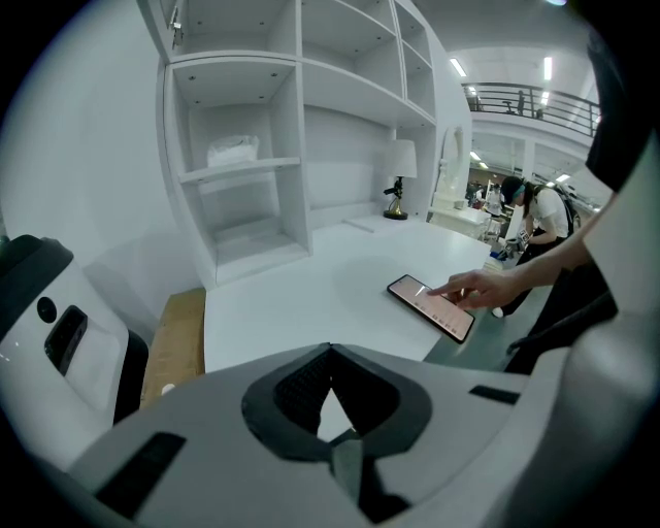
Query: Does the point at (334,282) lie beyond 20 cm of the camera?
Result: yes
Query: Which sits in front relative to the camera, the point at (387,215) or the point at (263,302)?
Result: The point at (263,302), I think.
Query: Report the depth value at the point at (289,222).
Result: That's 54.1 cm.
